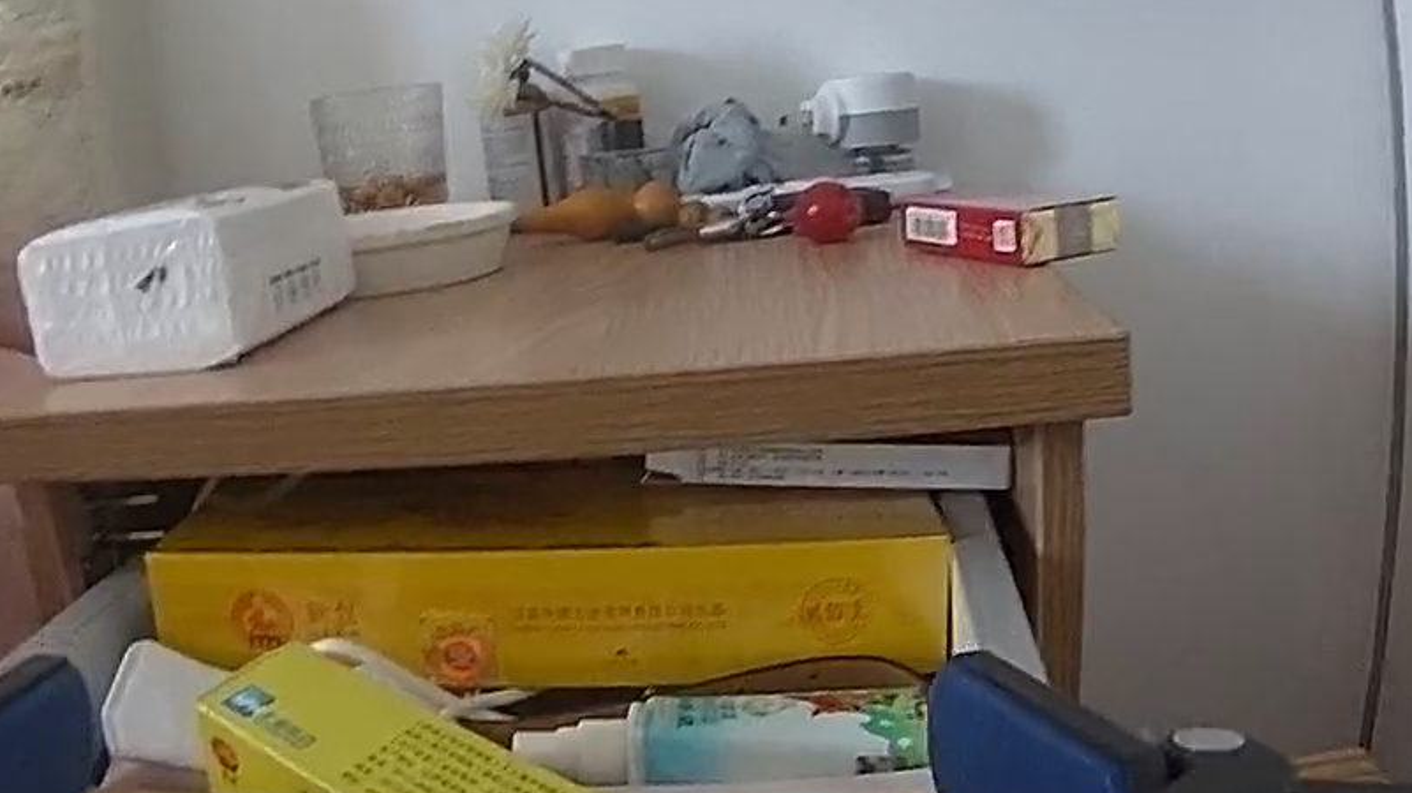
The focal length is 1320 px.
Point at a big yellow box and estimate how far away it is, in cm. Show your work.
Position in the image: (550, 594)
Edge pixels: (149, 605), (971, 559)
Size in the image = sqrt((971 - 149)^2 + (605 - 559)^2) = 823 px
Real size: about 27.7 cm
Distance = focal length * real size / size in the image = 1320 * 27.7 / 823 = 44.4 cm
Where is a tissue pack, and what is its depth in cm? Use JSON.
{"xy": [184, 286], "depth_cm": 46.3}
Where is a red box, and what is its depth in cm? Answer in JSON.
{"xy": [991, 228], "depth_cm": 48.6}
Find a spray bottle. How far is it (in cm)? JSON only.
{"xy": [735, 735], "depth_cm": 37.5}
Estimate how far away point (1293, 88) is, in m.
0.711
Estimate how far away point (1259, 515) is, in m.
0.775
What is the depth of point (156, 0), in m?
0.863
